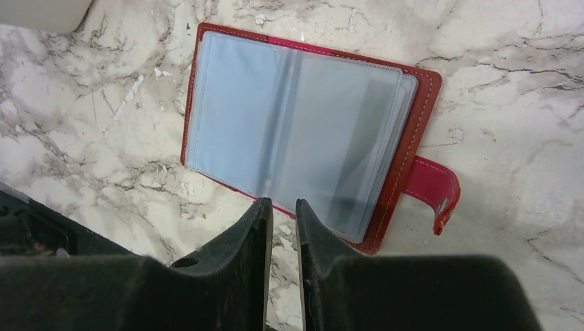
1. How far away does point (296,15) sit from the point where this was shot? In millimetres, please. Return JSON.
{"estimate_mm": 171}
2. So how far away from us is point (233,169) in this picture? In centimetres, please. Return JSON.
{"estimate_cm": 20.2}
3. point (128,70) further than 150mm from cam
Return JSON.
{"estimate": true}
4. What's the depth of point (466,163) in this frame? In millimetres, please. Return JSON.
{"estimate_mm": 145}
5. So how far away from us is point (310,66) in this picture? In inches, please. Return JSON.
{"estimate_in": 6.5}
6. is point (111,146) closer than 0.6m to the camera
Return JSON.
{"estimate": true}
